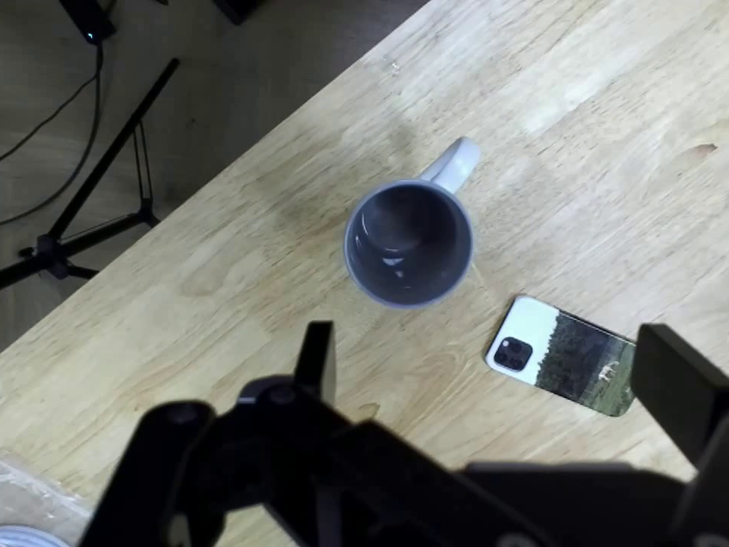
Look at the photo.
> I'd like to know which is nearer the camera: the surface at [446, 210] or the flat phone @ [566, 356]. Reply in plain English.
Pretty sure it's the surface at [446, 210].
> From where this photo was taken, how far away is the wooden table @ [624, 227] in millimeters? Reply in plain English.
About 483 mm.
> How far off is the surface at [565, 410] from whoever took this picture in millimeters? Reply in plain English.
Its depth is about 529 mm.
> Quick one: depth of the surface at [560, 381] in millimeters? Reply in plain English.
It's roughly 510 mm from the lens.
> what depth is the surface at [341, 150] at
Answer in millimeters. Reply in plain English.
It's about 464 mm away.
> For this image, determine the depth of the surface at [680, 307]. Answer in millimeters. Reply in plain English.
The depth is 503 mm.
